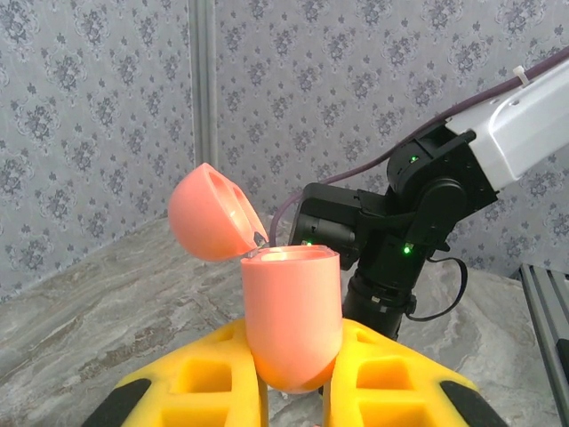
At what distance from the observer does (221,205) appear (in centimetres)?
6.7

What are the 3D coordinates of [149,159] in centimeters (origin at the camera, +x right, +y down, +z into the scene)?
(-28.9, -11.3, 72.3)

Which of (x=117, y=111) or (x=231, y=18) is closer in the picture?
(x=117, y=111)

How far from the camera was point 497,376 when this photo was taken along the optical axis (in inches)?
17.06

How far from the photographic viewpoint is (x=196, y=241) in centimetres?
7.2

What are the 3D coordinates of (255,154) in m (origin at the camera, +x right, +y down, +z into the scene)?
(-0.079, -0.142, 0.831)

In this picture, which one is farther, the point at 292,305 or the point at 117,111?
the point at 117,111

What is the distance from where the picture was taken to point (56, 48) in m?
0.504

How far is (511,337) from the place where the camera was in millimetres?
496

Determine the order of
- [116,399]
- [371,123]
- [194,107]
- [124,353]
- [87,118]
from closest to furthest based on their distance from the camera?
[116,399], [124,353], [87,118], [371,123], [194,107]

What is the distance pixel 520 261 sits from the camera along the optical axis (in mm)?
680

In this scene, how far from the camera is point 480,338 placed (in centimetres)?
49.0

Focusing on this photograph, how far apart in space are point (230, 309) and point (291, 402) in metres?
0.168

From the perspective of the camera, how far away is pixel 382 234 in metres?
0.304

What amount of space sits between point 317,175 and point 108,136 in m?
0.426

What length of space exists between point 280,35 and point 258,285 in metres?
0.740

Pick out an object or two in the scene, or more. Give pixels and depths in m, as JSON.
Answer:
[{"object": "case", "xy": [292, 307], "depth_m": 0.066}]

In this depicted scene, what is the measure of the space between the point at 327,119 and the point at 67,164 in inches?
19.15
